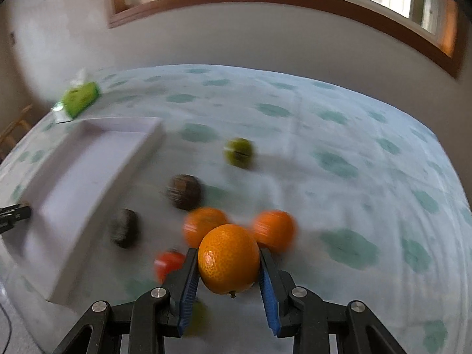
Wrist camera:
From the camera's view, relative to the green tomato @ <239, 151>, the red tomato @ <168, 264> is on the left.
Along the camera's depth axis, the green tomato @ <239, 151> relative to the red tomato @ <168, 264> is farther.
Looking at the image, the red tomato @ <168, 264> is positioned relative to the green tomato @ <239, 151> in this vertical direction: down.
